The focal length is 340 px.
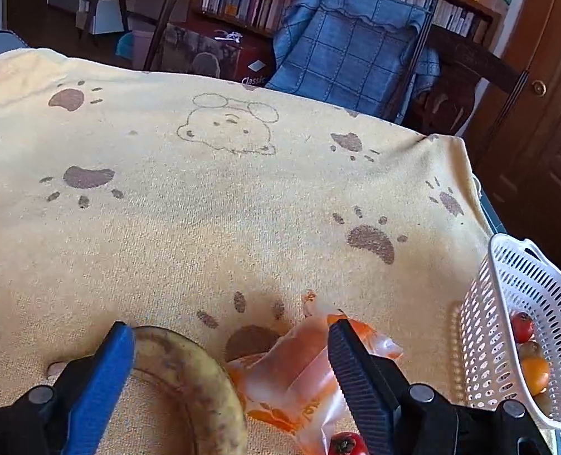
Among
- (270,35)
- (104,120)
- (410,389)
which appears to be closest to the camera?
(410,389)

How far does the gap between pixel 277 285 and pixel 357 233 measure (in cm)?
9.6

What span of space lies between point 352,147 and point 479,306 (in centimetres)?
24.4

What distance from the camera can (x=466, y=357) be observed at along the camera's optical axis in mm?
220

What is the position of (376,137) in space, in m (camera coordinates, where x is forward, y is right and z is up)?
(0.433, 0.129, 0.119)

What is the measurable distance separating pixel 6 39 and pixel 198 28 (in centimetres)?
116.6

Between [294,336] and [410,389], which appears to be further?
[294,336]

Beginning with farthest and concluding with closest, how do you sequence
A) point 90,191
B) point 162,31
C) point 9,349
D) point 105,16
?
point 105,16 → point 162,31 → point 90,191 → point 9,349

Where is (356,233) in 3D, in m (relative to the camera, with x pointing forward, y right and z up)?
(0.288, 0.065, -0.005)

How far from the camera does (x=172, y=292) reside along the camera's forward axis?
0.658 ft

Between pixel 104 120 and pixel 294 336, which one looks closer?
pixel 294 336

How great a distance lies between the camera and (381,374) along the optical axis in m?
0.09

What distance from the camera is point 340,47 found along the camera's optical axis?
46.06 inches

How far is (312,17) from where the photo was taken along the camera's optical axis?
117.6 cm

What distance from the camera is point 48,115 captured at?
27.8 centimetres

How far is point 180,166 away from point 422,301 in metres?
0.23

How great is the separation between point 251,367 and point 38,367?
4.65 inches

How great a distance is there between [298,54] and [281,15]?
17.13 inches

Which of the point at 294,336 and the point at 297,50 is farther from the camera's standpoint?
the point at 297,50

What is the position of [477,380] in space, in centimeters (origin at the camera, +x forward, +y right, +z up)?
(19.4, 14.2, -10.3)

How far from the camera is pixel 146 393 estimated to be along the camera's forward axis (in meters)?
0.16

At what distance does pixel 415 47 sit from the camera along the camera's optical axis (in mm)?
1000

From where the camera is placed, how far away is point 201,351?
16.1 centimetres
